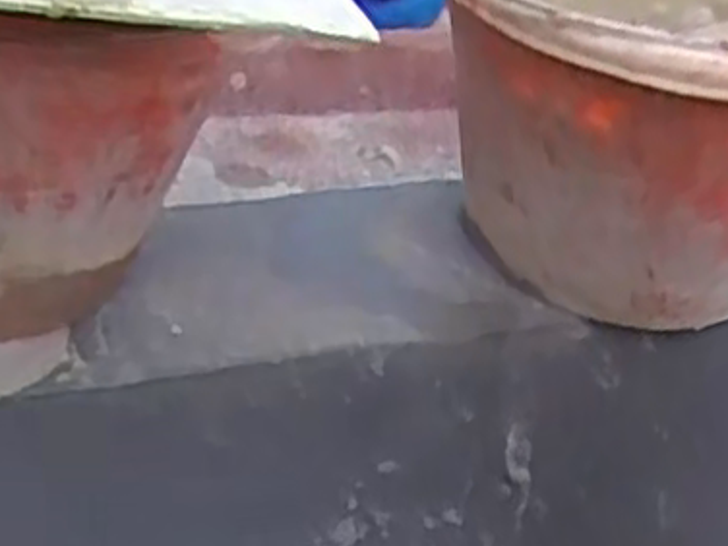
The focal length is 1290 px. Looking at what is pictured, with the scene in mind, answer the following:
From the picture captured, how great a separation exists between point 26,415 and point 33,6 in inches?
9.60

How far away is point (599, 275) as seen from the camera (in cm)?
54.9

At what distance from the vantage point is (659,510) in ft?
2.282

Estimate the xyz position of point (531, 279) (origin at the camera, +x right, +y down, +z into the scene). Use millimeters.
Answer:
(75, 3, 573)

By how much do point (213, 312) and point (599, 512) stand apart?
25.0cm

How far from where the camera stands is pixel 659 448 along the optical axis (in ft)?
2.156

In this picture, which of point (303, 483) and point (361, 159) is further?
point (361, 159)

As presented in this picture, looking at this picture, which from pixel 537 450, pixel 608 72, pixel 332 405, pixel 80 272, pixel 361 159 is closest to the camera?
pixel 608 72

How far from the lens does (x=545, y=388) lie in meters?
0.593

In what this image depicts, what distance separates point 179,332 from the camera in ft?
1.796

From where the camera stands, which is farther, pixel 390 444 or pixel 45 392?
pixel 390 444

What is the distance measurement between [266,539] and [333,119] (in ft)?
0.952

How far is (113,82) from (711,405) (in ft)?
1.183

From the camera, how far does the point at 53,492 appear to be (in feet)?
1.803

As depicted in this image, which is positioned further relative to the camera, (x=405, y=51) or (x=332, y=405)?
(x=405, y=51)

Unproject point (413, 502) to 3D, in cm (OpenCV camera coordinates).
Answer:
(2.4, 11.1, 62.5)

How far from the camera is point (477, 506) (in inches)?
25.34

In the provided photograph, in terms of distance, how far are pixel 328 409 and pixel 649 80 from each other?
20.8 cm

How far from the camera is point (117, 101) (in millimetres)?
436

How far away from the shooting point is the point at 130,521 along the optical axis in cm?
57.6

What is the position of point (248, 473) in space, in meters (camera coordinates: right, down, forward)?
(-0.051, 0.089, 0.580)

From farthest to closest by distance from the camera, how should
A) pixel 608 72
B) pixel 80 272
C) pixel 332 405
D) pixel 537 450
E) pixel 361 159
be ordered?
1. pixel 361 159
2. pixel 537 450
3. pixel 332 405
4. pixel 80 272
5. pixel 608 72

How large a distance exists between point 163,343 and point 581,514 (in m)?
0.259
